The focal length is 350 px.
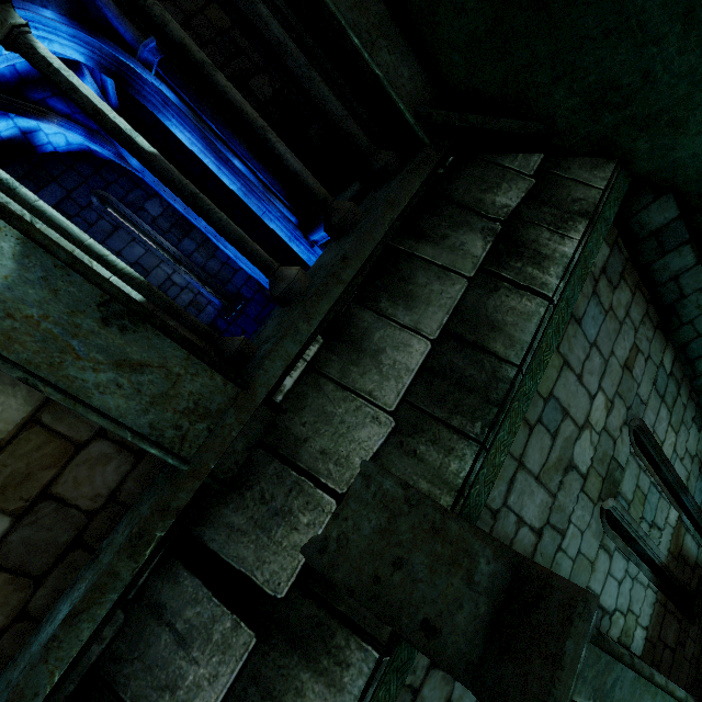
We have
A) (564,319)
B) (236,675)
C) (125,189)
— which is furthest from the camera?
(125,189)

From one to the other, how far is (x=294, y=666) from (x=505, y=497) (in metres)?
1.81

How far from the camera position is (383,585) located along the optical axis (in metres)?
1.98

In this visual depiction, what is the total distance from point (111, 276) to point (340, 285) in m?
1.52

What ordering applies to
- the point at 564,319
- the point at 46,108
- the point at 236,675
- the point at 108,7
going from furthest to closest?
the point at 46,108, the point at 108,7, the point at 564,319, the point at 236,675

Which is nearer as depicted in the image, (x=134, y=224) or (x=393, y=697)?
(x=393, y=697)

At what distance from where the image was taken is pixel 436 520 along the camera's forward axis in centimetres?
209

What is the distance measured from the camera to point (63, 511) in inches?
85.4

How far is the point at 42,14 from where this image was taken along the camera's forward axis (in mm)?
4055

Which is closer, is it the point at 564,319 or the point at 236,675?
the point at 236,675

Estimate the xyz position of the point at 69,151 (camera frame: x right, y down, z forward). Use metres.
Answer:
(-5.59, -3.95, 6.97)

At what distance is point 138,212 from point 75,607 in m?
7.81

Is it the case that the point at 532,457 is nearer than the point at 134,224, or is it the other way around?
the point at 532,457

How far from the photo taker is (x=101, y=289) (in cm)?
190

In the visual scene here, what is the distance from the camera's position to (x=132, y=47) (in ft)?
14.7

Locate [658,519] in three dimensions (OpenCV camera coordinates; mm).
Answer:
(3650, 1997, 4164)

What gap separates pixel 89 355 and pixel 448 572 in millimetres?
2309

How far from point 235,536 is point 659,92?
4.32 meters

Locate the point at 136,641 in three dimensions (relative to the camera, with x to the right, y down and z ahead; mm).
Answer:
(-1191, 1611, 1949)

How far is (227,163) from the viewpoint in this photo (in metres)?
5.17

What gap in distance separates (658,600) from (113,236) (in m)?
10.7

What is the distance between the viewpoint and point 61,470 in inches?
85.0

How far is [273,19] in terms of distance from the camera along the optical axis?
2.81 m
